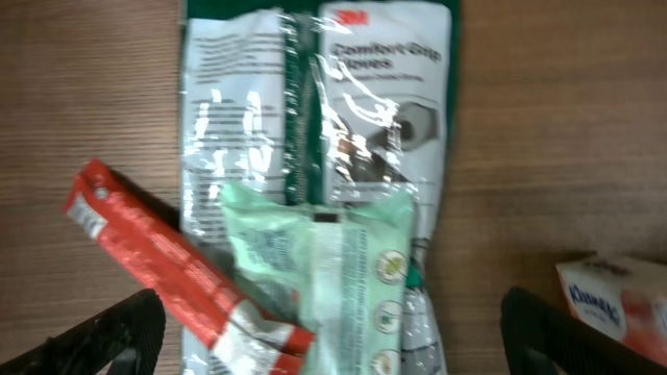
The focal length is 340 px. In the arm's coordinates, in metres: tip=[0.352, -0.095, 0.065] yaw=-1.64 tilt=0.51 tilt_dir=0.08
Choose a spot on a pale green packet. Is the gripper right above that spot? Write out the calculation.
Pale green packet: pixel (327, 251)
Spot straight below the gripper: (338, 282)
Error right in the picture ~ -0.004 m
Error up in the picture ~ 0.012 m
Picture right, in the arm's axes = (cos(yaw), sin(yaw)) = (cos(-1.64), sin(-1.64)) = (-0.069, -0.998)
Picture up, in the arm's axes = (-sin(yaw), cos(yaw)) = (0.998, -0.069)
Move = error right * picture right + error up * picture up = -0.004 * (-0.069, -0.998) + 0.012 * (0.998, -0.069) = (0.012, 0.003) m
Goal = tip + move = (0.352, -0.095) + (0.012, 0.003) = (0.364, -0.092) m
Length of the move = sqrt(0.012**2 + 0.003**2) = 0.012 m
Lined up (within 0.02 m)? 0.012 < 0.02, so yes
